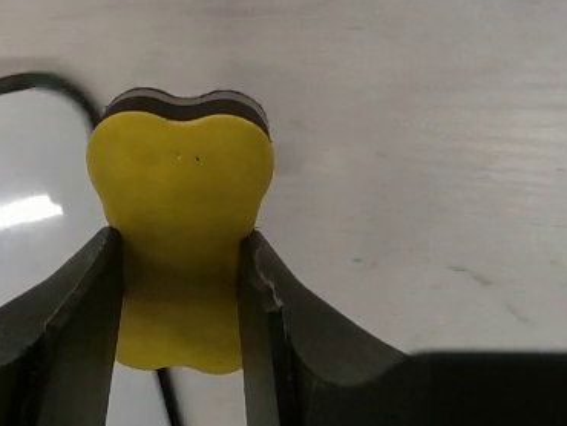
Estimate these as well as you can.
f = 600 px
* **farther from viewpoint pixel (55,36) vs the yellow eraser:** pixel (55,36)
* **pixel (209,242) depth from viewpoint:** 14cm
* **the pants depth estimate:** not visible
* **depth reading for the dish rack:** not in frame
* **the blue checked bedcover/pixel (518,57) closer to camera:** no blue checked bedcover visible
